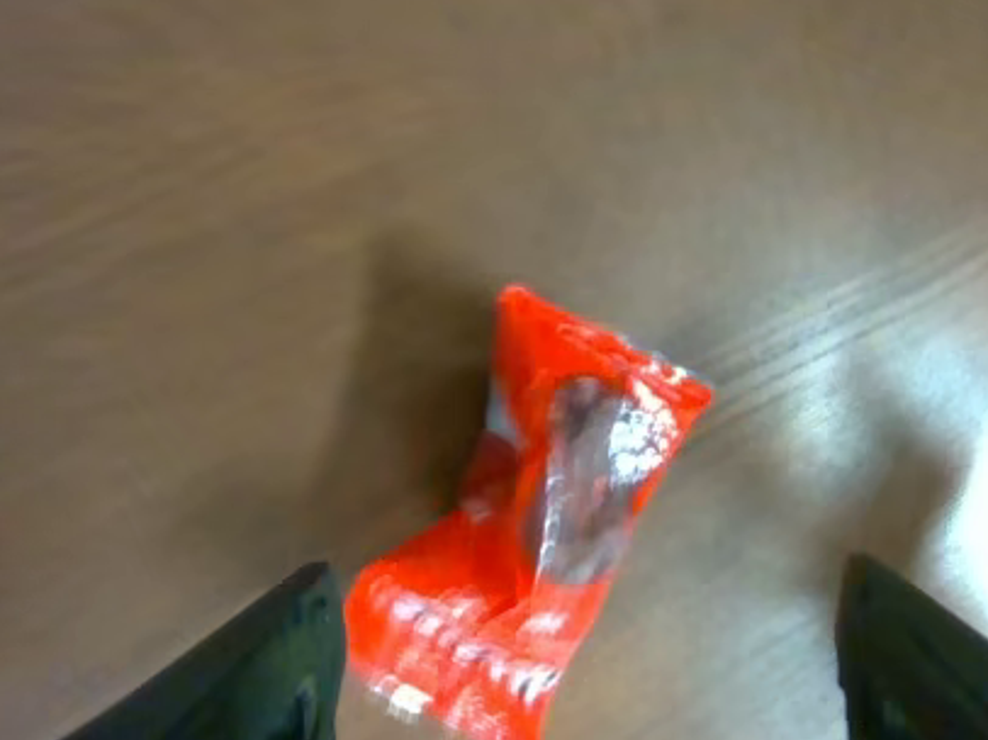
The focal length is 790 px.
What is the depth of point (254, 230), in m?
0.288
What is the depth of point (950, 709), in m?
0.066
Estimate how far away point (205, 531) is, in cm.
28.9
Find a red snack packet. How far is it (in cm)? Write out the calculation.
Position in the image: (473, 609)
Opposite edges: (425, 712), (608, 333)
Size in the image = sqrt((608 - 425)**2 + (712 - 333)**2) = 421 px
Real size ~ 14.8 cm
Depth = focal length * real size / size in the image = 790 * 14.8 / 421 = 27.8 cm
